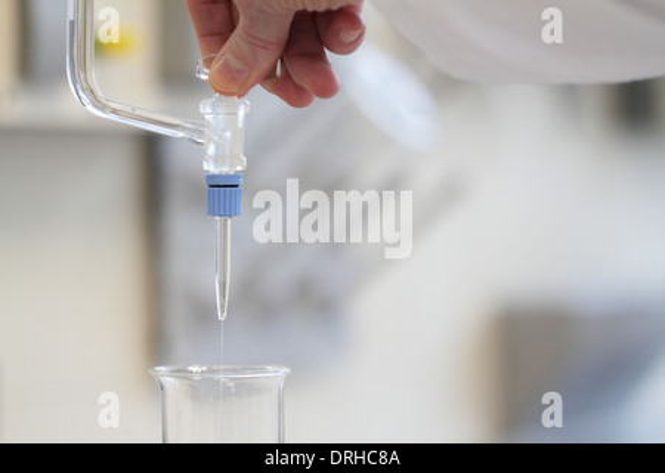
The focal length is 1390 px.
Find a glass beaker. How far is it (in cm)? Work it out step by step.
Position in the image: (222, 404)
Opposite edges: (161, 402), (282, 405)
Apparent size = √((282 - 161)² + (405 - 402)²) = 121 px
Actual size ≈ 6.2 cm
Depth = focal length × actual size / apparent size = 1390 × 6.2 / 121 = 71.2 cm
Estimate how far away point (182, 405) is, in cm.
71.0
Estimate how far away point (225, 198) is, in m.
0.78
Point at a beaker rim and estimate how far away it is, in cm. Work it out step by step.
Position in the image: (220, 371)
Opposite edges: (149, 371), (290, 371)
Apparent size = 290 - 149 = 141 px
Actual size ≈ 7.2 cm
Depth = focal length × actual size / apparent size = 1390 × 7.2 / 141 = 71.0 cm
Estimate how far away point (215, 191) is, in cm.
78.3
